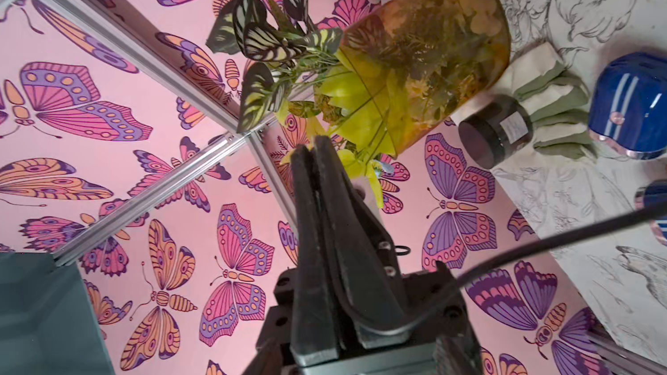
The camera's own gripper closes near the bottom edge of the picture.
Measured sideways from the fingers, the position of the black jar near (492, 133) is 15.9 centimeters to the right.
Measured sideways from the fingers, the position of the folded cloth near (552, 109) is 20.4 centimeters to the right.
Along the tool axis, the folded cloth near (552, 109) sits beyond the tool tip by 25.8 centimeters.
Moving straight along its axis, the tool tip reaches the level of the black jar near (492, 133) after 28.7 centimeters.
